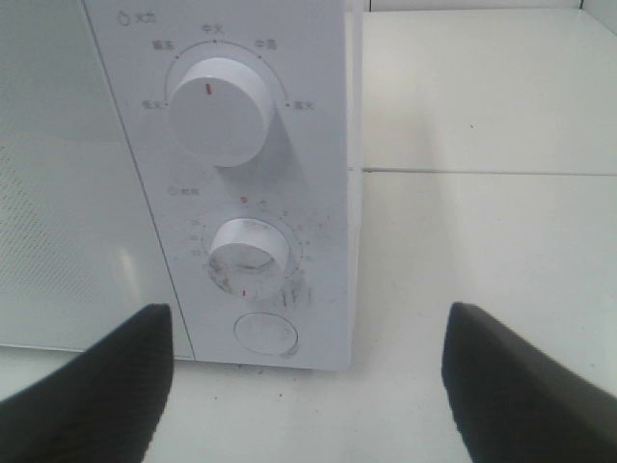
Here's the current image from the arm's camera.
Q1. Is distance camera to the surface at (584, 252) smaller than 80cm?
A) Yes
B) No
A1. A) Yes

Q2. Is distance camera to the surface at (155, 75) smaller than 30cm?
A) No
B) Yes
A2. B) Yes

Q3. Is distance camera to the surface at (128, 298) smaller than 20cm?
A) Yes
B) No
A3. B) No

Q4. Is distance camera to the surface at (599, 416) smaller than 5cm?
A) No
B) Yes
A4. A) No

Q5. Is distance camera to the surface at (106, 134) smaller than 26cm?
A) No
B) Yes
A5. B) Yes

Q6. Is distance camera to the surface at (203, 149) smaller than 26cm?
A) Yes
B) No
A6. A) Yes

